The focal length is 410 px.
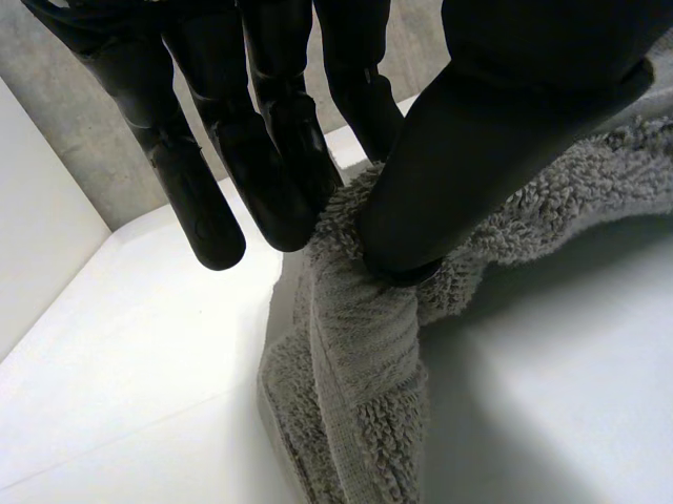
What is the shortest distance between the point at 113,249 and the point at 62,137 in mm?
216

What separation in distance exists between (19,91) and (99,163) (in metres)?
0.14

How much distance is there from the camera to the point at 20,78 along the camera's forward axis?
592mm

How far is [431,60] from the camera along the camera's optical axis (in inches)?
26.77

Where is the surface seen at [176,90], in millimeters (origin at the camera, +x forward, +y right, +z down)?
(636, -250, -256)

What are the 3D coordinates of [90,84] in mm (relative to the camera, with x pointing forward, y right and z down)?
(611, -368, -256)

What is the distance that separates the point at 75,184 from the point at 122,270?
261 millimetres

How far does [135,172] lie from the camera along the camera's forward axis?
0.67 meters

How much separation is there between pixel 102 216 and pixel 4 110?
0.19 metres

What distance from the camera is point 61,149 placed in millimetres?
639

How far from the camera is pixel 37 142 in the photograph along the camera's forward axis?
601 mm

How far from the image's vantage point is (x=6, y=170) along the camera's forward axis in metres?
0.53

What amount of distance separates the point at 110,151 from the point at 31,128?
0.11 m

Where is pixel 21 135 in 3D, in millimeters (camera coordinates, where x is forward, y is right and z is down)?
(576, -445, -169)

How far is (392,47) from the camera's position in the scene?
661 mm

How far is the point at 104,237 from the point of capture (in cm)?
65.3

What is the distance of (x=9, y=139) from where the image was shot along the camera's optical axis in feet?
1.81
